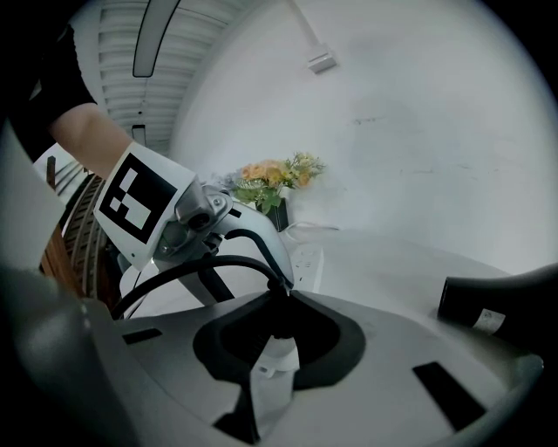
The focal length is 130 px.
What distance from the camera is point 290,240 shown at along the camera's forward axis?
0.42m

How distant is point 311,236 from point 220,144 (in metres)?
0.87

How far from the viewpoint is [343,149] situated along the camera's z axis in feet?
1.13

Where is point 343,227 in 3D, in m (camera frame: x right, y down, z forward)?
(0.214, 0.008, 0.413)

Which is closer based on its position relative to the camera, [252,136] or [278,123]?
[278,123]

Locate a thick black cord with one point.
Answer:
(192, 271)

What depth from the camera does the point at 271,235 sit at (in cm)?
13.7

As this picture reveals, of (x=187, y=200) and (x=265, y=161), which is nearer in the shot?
(x=187, y=200)

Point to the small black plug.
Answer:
(278, 318)

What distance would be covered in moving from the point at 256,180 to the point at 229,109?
28.94 inches

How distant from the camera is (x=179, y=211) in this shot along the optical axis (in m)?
0.09

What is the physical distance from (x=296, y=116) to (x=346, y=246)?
481mm

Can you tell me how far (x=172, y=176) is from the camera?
8.0 cm

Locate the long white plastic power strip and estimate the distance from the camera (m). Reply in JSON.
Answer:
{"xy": [308, 259], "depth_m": 0.218}

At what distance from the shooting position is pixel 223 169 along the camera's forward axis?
2.716ft

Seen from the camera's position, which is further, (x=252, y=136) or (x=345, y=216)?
(x=252, y=136)

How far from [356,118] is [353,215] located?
0.29 m

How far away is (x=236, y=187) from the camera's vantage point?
1.411 feet

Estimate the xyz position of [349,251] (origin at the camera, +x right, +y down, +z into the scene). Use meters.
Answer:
(0.167, 0.062, 0.292)

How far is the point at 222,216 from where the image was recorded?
118mm
